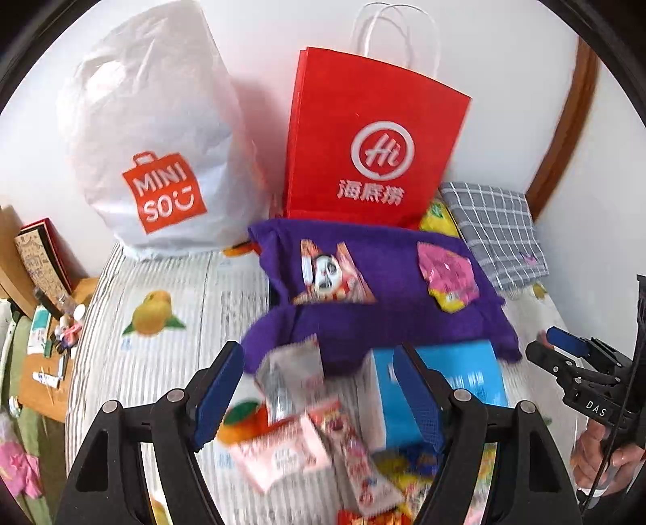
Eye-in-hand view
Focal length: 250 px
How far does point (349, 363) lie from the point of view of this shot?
approximately 226 mm
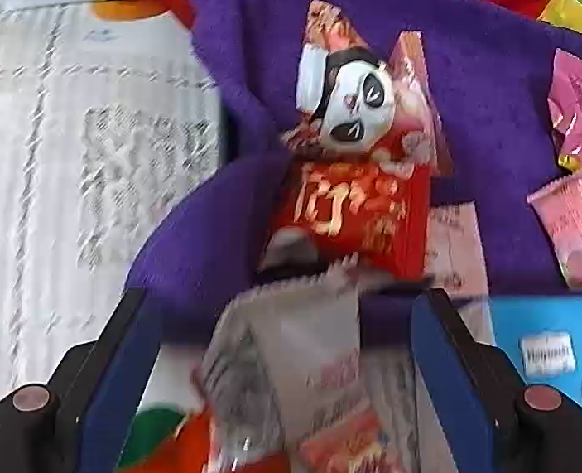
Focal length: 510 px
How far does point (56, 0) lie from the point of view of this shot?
approximately 233 mm
